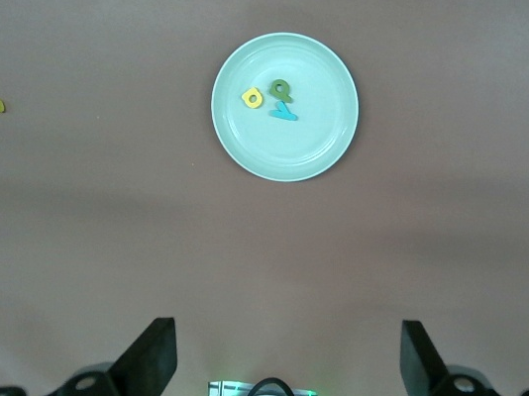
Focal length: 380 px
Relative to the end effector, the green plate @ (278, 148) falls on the left.
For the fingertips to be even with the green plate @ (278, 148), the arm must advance forty centimetres.
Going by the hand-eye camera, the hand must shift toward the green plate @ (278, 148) up.
